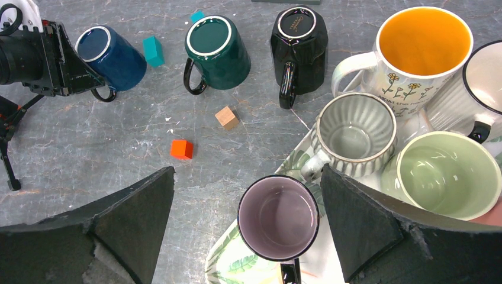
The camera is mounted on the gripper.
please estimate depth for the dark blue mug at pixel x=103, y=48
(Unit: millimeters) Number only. 409
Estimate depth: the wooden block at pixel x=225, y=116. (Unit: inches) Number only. 15.6
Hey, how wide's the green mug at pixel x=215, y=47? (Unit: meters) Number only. 0.088
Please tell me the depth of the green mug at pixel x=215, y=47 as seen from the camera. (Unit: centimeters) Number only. 36.3
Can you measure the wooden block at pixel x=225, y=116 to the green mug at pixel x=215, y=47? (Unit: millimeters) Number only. 101
